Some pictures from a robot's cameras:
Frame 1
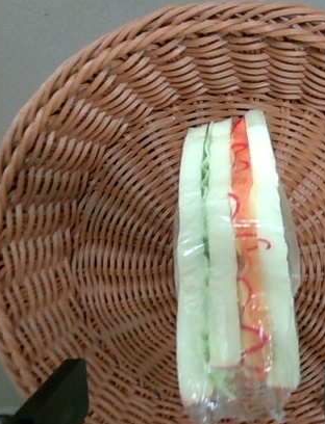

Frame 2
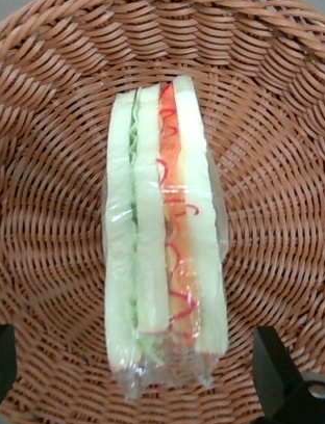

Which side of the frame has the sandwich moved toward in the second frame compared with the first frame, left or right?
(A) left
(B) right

A

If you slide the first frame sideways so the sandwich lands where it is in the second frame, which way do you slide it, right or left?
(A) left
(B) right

A

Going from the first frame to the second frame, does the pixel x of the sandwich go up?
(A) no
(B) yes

A

